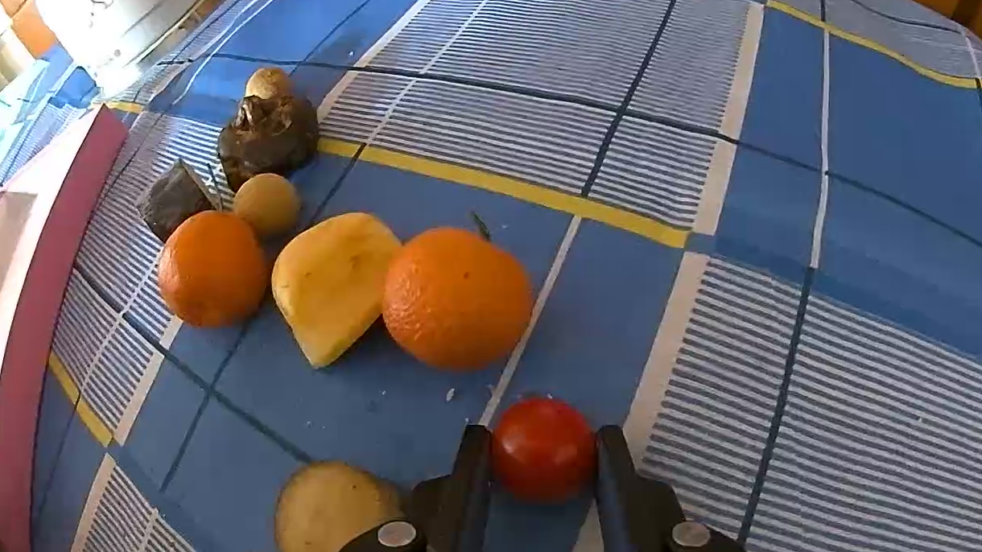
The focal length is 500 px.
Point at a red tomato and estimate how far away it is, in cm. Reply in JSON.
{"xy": [545, 448], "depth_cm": 10.9}
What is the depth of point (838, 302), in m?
0.13
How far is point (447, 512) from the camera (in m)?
0.08
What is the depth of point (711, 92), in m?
0.17
